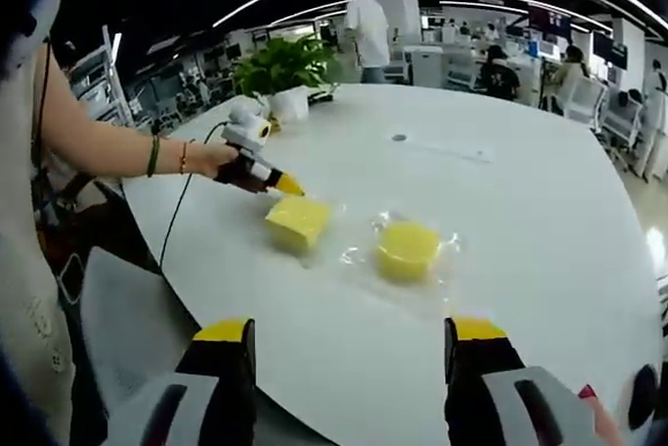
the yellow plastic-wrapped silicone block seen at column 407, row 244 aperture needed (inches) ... 3.0
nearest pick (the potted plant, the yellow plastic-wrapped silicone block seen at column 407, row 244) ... yellow plastic-wrapped silicone block
